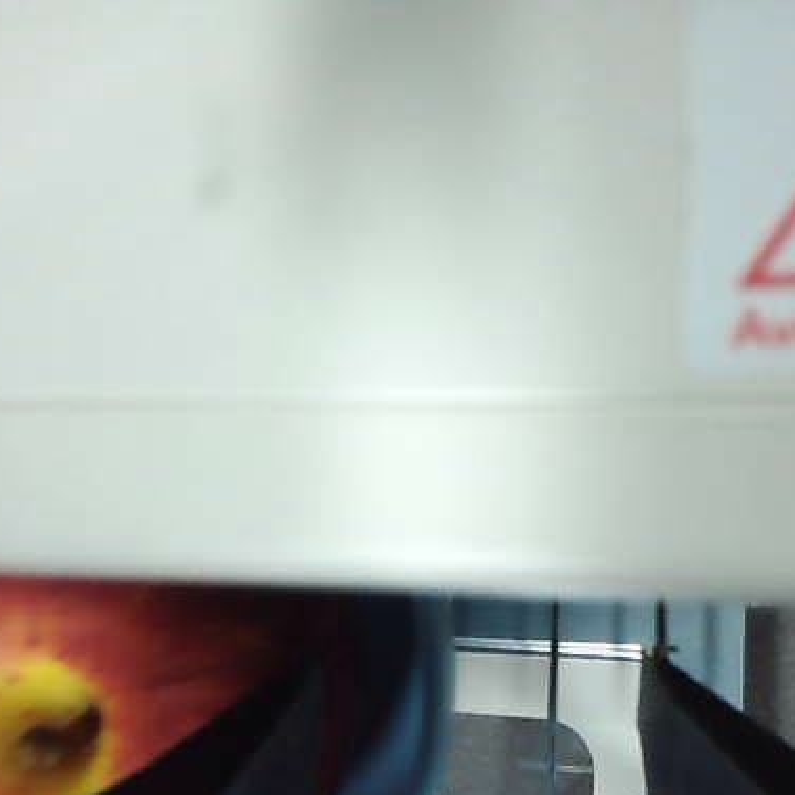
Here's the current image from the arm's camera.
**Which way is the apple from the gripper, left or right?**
Left

